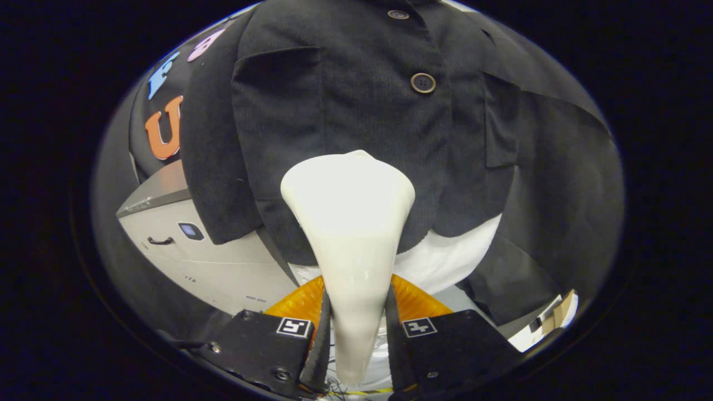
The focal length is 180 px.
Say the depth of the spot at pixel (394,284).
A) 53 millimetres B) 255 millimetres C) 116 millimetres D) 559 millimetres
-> C) 116 millimetres
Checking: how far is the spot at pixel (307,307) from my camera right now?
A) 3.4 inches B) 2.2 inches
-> A) 3.4 inches
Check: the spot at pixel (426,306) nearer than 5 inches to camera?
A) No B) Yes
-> B) Yes
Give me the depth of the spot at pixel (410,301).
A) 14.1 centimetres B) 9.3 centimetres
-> B) 9.3 centimetres
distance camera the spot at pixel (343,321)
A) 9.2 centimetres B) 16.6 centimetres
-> A) 9.2 centimetres
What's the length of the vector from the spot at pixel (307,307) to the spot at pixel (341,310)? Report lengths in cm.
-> 2.2 centimetres.
